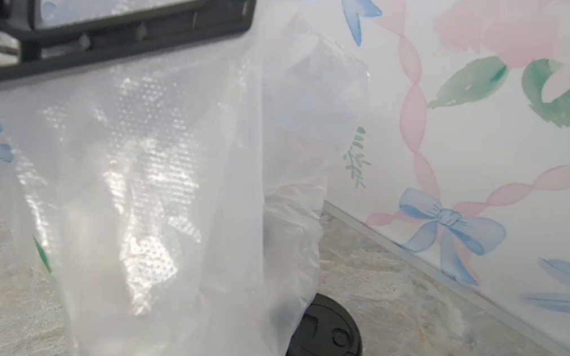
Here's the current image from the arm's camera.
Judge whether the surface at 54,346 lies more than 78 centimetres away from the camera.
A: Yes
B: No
B: No
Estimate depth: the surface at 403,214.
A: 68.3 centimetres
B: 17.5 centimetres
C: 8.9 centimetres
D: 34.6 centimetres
A: 68.3 centimetres
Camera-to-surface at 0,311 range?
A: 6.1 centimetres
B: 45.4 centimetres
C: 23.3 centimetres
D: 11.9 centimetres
B: 45.4 centimetres
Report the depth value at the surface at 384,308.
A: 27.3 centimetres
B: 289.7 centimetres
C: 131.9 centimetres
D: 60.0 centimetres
D: 60.0 centimetres
